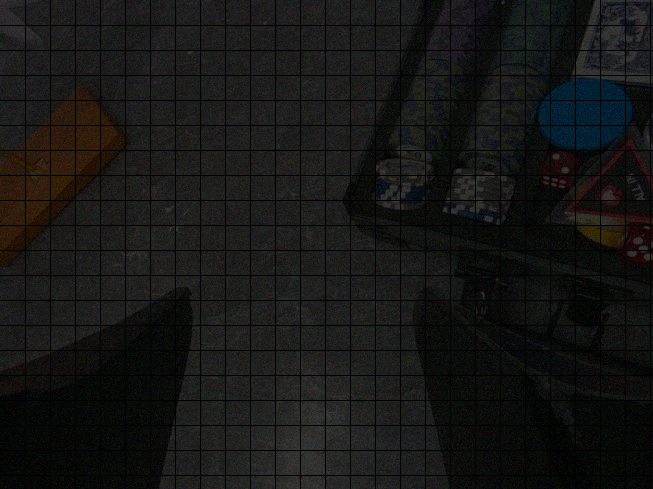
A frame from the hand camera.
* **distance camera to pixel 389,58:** 413 mm
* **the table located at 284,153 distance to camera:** 417 mm
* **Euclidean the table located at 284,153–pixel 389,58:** 131 mm
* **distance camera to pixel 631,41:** 283 mm
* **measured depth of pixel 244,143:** 439 mm
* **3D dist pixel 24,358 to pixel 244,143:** 322 mm
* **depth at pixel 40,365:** 81 mm
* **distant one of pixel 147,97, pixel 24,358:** pixel 147,97
